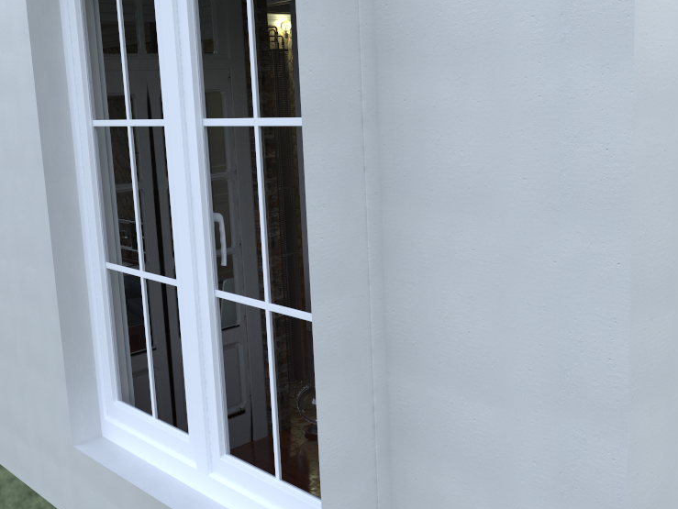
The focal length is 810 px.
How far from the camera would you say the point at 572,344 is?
180 centimetres

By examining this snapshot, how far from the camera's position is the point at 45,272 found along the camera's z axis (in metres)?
3.84

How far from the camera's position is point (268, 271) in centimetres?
241

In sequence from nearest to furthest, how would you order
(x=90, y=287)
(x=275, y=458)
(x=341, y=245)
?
1. (x=341, y=245)
2. (x=275, y=458)
3. (x=90, y=287)

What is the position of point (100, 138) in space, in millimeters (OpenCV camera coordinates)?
(-939, -455, 3183)

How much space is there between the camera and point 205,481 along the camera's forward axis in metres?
2.79

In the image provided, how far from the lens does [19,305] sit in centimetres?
414

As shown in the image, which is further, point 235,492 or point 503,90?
point 235,492

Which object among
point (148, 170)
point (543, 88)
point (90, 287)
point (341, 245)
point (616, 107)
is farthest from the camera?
point (148, 170)

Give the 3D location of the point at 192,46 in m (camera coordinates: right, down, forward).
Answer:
(-0.45, -0.64, 2.47)

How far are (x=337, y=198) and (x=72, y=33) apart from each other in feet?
5.04

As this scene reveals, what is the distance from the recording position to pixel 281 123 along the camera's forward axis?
88.3 inches

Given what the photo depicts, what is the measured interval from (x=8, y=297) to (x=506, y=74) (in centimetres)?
327

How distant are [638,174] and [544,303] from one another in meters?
0.36

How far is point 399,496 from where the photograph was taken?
7.52 feet

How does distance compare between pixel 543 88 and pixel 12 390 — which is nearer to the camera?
pixel 543 88

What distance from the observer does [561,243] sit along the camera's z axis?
177 cm

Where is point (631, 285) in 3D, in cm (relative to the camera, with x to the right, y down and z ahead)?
(60, 6, 168)

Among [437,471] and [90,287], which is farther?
[90,287]

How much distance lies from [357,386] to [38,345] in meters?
2.42

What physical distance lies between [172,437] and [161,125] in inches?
44.0

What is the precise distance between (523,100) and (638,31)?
285 mm

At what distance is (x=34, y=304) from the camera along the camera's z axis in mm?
3999
